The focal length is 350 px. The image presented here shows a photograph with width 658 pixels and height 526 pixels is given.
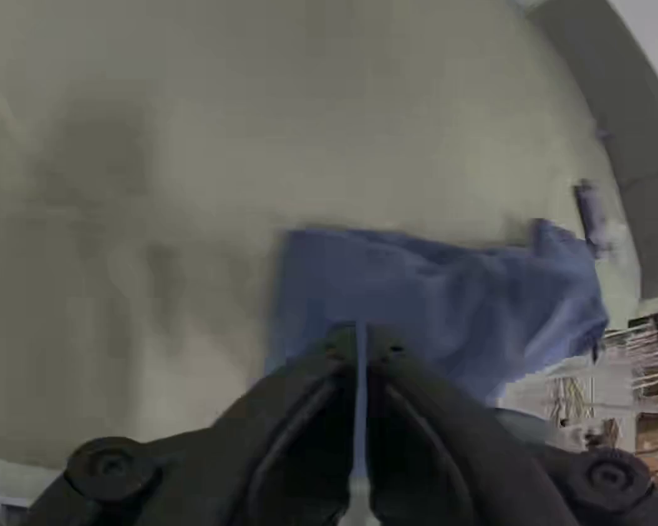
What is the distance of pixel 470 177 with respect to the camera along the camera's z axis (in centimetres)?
31.2

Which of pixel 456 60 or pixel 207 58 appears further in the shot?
pixel 456 60

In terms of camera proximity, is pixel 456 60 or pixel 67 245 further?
pixel 456 60

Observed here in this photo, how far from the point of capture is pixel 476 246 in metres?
0.29

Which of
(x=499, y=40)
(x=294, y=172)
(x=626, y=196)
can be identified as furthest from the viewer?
(x=626, y=196)

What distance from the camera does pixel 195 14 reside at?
0.17m

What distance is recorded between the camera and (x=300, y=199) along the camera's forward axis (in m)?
0.19

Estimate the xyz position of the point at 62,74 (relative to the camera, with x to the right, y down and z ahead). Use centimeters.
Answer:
(-13.4, -8.0, 12.4)

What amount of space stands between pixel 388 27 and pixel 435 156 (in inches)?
5.72

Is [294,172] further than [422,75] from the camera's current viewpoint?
No

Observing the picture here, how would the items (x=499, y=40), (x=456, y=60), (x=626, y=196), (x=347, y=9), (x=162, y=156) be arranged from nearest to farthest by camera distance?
(x=162, y=156)
(x=347, y=9)
(x=456, y=60)
(x=499, y=40)
(x=626, y=196)

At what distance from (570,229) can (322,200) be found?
1.572 feet

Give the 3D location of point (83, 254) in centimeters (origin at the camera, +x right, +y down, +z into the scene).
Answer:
(-10.3, 0.2, 12.9)

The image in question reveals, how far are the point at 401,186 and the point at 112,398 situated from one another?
21.9 centimetres

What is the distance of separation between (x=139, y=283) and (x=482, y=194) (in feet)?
0.98

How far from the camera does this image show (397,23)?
0.996 feet

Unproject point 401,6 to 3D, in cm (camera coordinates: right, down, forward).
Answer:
(7.9, -28.8, 32.0)

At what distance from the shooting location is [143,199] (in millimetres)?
145

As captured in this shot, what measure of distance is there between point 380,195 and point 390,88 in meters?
0.11

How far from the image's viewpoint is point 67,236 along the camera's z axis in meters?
0.12

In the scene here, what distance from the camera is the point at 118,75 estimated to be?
0.14 metres

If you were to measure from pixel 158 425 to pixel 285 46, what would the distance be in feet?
0.77

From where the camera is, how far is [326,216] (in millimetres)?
203
